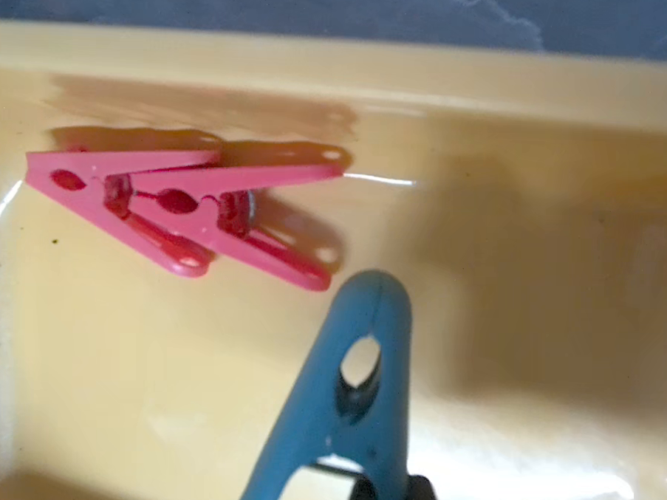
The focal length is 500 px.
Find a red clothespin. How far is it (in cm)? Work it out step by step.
Pixel: (171, 203)
Edges: (173, 271), (186, 150)
Size in the image = √((186 - 173)² + (271 - 150)²) = 122 px
Physical size ≈ 2.8 cm
Distance from the camera = focal length · physical size / size in the image = 500 · 2.8 / 122 = 11.5 cm
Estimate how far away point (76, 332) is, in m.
0.148
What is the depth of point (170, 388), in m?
0.141
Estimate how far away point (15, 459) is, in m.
0.159
